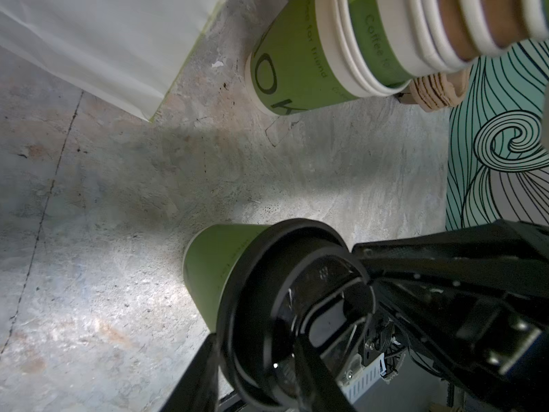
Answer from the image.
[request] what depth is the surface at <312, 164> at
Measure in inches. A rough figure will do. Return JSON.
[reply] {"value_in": 11}
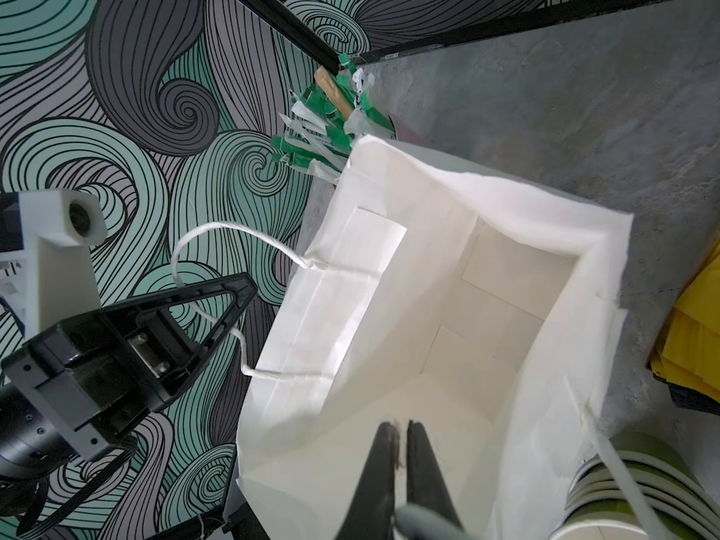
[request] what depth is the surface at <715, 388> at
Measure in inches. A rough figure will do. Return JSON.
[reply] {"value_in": 7}
